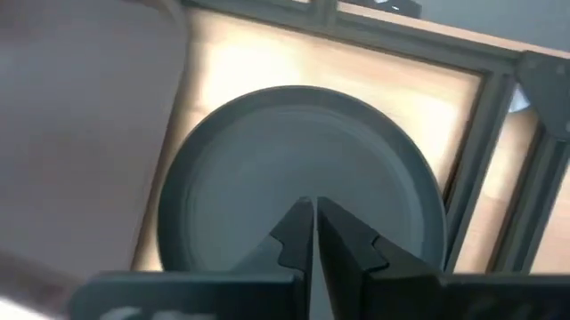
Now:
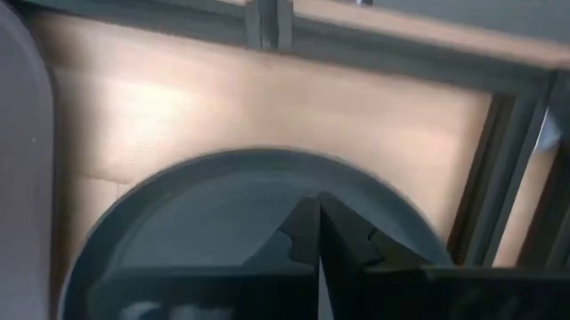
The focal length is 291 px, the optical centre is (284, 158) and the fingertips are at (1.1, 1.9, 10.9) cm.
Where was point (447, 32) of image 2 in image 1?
[444, 28]
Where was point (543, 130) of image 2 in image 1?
[515, 98]
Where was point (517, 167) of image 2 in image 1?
[495, 126]
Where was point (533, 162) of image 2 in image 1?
[509, 123]
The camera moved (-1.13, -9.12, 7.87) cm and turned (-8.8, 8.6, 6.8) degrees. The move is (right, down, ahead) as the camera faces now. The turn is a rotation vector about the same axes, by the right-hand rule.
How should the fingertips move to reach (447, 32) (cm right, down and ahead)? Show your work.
Match in image 1: (444, 28)
Lens distortion: small
Without the rotation = (444, 28) rotated by (8.8, -8.6, -6.8) degrees = (383, -35)
Shift in y = -35 - 32 = -67 px
Pixels from centre = -35 - 158 = -193 px
Depth = (focal length * move down - pixels from centre * move ahead) / shift = (291 * (-9.12) - (-193) * 7.87) / (-67) = (-2653.92 - (-1518.91)) / (-67) = -1135.01 / (-67) = 16.9 cm
Right of the camera: about 9.6 cm
Down from the camera: about -7.4 cm
From the fingertips = (right, down, depth) - fingertips = (9.6, -7.4, 16.9) - (1.1, 1.9, 10.9) = (8.5, -9.3, 6.0) cm
Between the fingers? no
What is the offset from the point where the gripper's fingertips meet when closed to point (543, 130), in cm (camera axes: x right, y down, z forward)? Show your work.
Match in image 1: (515, 98)
Lens distortion: small
Without the rotation = (515, 98) rotated by (8.8, -8.6, -6.8) degrees = (450, 34)
Shift in y = 34 - 130 = -96 px
Pixels from centre = 34 - 158 = -124 px
Depth = (focal length * move down - pixels from centre * move ahead) / shift = (291 * (-9.12) - (-124) * 7.87) / (-96) = (-2653.92 - (-975.88)) / (-96) = -1678.04 / (-96) = 17.5 cm
Right of the camera: about 15.8 cm
Down from the camera: about -1.7 cm
From the fingertips = (right, down, depth) - fingertips = (15.8, -1.7, 17.5) - (1.1, 1.9, 10.9) = (14.7, -3.6, 6.6) cm
Between the fingers? no
